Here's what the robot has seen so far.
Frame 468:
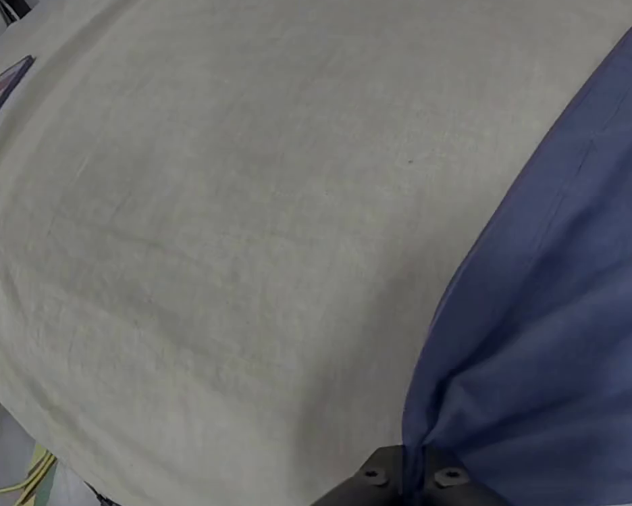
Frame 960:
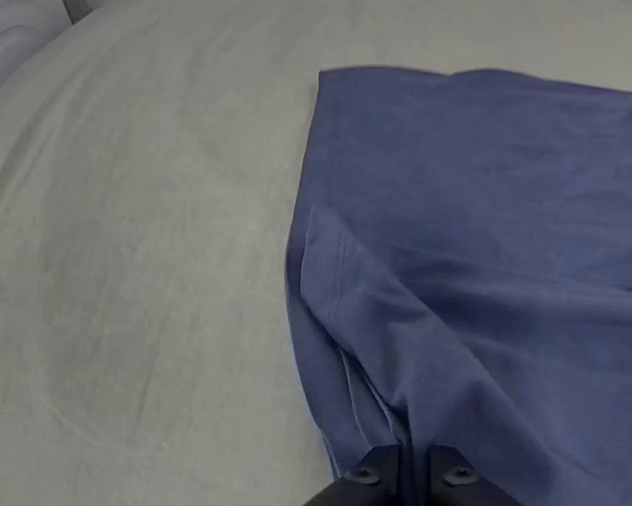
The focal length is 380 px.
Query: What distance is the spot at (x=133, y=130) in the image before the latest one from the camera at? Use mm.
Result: 217 mm
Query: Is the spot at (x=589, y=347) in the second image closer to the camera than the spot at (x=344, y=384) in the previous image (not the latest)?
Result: nope
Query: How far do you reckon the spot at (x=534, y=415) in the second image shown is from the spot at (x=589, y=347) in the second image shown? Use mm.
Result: 47 mm
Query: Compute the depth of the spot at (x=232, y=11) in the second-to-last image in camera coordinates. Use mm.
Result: 278 mm
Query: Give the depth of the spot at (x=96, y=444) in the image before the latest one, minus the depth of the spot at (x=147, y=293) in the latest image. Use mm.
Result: -86 mm
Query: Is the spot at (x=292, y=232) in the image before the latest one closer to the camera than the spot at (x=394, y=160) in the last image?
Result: yep
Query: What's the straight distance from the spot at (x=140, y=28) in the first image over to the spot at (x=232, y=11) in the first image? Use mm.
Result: 101 mm
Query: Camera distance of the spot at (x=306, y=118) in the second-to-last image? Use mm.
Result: 188 mm
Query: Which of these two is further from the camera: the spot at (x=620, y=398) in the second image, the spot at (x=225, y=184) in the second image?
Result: the spot at (x=225, y=184) in the second image
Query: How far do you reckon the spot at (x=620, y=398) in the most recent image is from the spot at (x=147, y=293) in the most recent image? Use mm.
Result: 262 mm
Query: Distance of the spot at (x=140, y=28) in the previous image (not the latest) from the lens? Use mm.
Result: 305 mm
